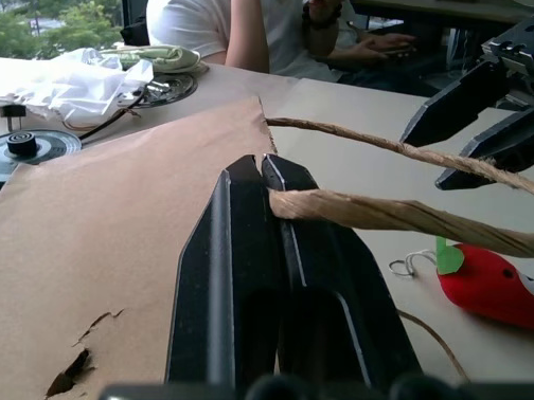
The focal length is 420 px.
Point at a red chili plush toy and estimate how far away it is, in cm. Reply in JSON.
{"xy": [487, 287], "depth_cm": 26.2}
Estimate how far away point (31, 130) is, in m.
0.53
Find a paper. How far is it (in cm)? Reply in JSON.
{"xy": [96, 284], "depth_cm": 13.0}
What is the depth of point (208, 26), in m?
0.89
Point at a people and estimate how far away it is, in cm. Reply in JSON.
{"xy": [224, 3], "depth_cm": 90.2}
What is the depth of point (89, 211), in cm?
15.5
